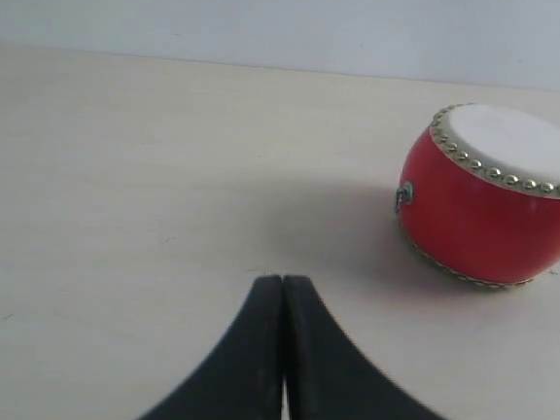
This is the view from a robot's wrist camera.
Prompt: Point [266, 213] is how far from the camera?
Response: The range from the camera to point [266, 213] is 16.1 inches.

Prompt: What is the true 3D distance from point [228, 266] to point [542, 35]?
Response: Point [228, 266] and point [542, 35] are 23.4 inches apart.

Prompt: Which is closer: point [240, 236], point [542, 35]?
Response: Comparing point [240, 236] with point [542, 35], the nearer to the camera is point [240, 236].

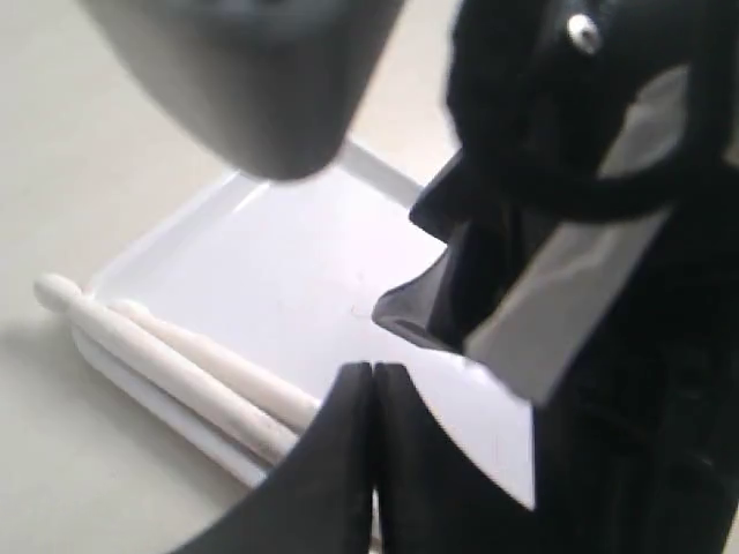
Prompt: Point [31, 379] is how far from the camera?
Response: The range from the camera to point [31, 379] is 9.4 inches.

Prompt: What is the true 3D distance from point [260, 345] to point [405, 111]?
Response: Point [260, 345] and point [405, 111] are 9.4 inches apart.

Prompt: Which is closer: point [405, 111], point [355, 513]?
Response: Comparing point [405, 111] with point [355, 513], the nearer to the camera is point [355, 513].

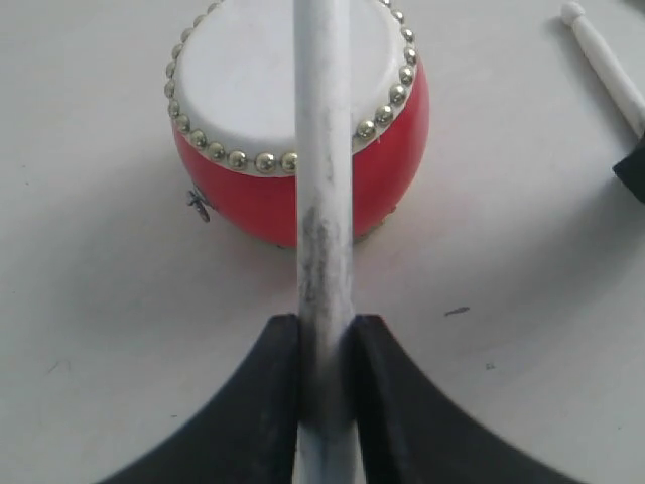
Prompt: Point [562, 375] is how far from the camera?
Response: The range from the camera to point [562, 375] is 10.0 inches.

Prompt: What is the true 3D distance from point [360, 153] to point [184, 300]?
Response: Point [360, 153] and point [184, 300] are 5.9 inches apart.

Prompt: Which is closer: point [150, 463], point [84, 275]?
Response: Comparing point [150, 463] with point [84, 275], the nearer to the camera is point [150, 463].

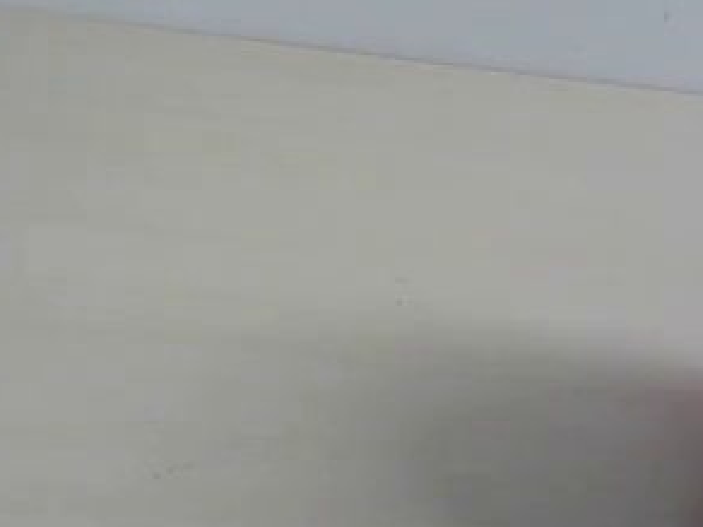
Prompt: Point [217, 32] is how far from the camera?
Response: The range from the camera to point [217, 32] is 26.4 inches.

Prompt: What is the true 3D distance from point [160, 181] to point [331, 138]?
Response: Point [160, 181] and point [331, 138] are 3.8 inches apart.

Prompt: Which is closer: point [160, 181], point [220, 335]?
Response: Comparing point [160, 181] with point [220, 335], the nearer to the camera is point [220, 335].

